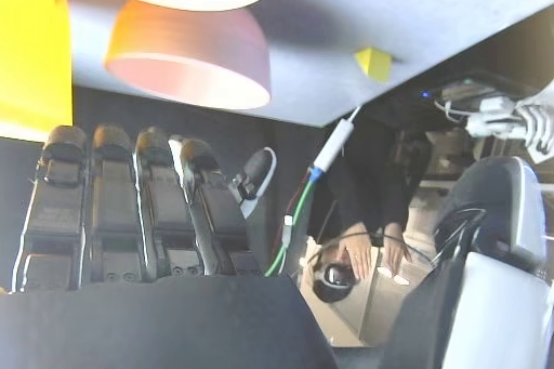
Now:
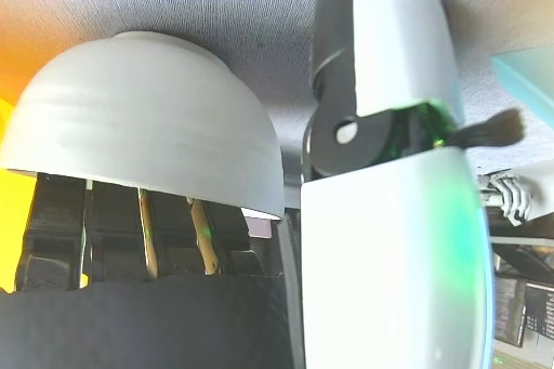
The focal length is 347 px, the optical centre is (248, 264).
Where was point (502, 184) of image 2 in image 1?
[528, 111]
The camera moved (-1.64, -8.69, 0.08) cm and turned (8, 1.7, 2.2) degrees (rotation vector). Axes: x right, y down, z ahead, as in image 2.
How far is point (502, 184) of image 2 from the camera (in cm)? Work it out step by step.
Same point in image 1: (528, 111)
Lens distortion: too large to triangulate
Depth by eye ≈ 102.9 cm
